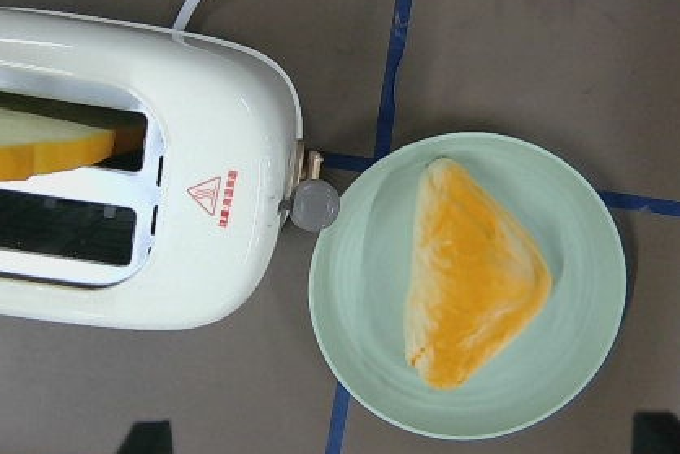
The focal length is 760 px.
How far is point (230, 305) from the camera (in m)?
0.333
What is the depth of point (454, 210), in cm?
44.6
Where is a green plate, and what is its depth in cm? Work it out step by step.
Location: (361, 256)
Opposite edges: (309, 286), (625, 286)
Span in the image = 625 - 309 = 316 px
Real span: about 19.6 cm
Depth = focal length * real span / span in the image = 760 * 19.6 / 316 = 47.1 cm
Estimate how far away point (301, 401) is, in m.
0.503
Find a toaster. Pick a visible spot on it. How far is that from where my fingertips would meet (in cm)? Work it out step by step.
Where the fingertips would meet: at (397, 432), depth: about 16.0 cm
Toaster: at (155, 240), depth: about 32.6 cm
Ahead = object depth - fingertip depth = 32.6 - 16.0 = 16.6 cm
Right of the fingertips: about -9.2 cm
Down from the fingertips: about -2.3 cm
Straight-line distance = sqrt(ahead^2 + right^2 + down^2) = sqrt(16.6^2 + (-9.2)^2 + (-2.3)^2) = 19.1 cm
